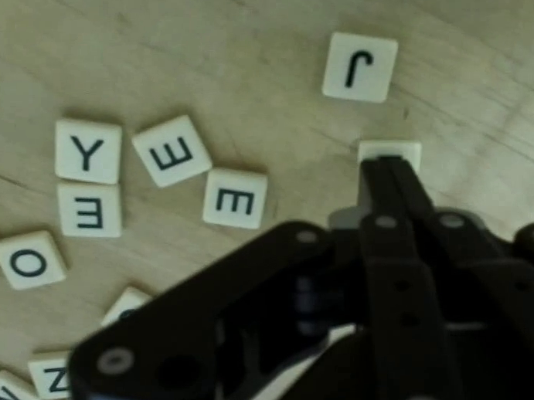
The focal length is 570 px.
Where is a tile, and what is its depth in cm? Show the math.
Location: (171, 148)
Edges: (145, 165), (199, 138)
Size in the image = √((199 - 145)² + (165 - 138)²) = 60 px
Real size ≈ 1.9 cm
Distance = focal length × real size / size in the image = 570 × 1.9 / 60 = 18.1 cm
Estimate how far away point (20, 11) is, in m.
0.157
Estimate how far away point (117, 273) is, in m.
0.193
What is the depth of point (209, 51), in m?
0.163
